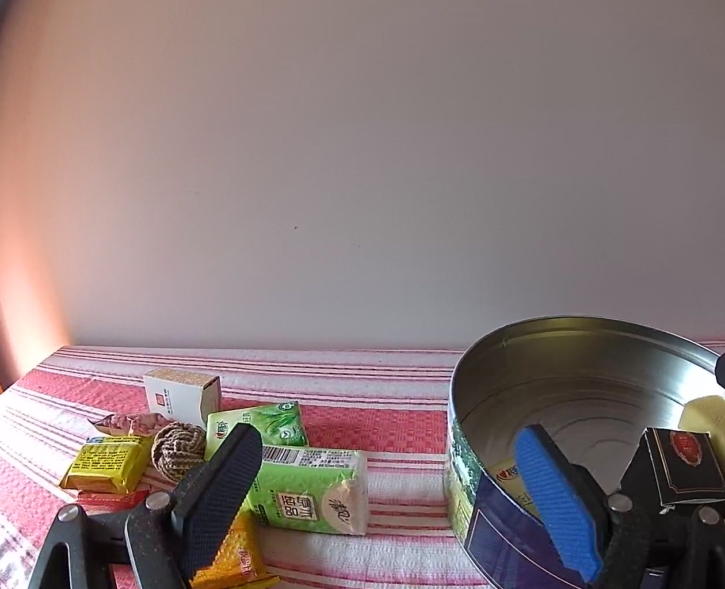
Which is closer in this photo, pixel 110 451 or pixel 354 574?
pixel 354 574

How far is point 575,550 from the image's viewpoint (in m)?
0.05

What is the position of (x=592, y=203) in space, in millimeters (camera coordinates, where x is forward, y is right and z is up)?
(316, 246, 105)

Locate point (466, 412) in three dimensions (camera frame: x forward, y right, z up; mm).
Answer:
(243, 77, -86)

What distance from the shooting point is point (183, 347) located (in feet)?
1.43

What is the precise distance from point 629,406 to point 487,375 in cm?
14.3

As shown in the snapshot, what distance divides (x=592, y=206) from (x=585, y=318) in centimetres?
13.4

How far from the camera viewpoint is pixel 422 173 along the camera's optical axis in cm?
33.6

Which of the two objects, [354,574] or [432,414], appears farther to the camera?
[432,414]

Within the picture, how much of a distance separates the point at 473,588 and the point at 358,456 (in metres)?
0.10

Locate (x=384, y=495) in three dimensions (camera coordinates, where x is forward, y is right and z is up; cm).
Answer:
(19.6, 1.2, -12.5)

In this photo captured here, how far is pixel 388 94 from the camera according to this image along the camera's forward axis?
1.030 ft

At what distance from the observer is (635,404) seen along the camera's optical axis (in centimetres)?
23.7

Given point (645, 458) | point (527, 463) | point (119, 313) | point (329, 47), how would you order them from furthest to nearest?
1. point (119, 313)
2. point (329, 47)
3. point (645, 458)
4. point (527, 463)

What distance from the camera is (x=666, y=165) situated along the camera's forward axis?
0.924 ft

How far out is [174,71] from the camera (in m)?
0.32

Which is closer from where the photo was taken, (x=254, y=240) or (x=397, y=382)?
(x=397, y=382)

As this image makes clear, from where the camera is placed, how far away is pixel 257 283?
0.39m

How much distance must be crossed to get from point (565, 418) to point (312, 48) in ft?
1.40

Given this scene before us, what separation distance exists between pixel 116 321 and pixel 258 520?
1.395 ft

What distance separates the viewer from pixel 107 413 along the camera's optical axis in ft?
0.92

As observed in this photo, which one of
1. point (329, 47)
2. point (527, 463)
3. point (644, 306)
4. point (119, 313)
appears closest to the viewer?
point (527, 463)

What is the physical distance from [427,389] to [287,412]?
132 millimetres
